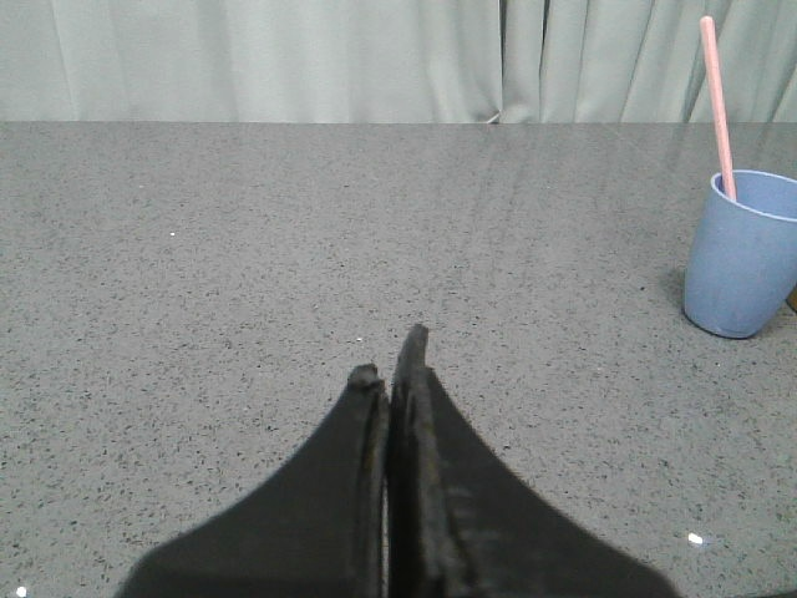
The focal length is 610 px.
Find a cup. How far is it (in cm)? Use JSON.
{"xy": [742, 258], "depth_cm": 41.0}
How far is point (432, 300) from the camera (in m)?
0.473
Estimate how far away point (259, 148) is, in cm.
70.7
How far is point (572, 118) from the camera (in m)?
0.849
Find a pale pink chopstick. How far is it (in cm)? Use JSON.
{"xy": [706, 24], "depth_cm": 41.5}
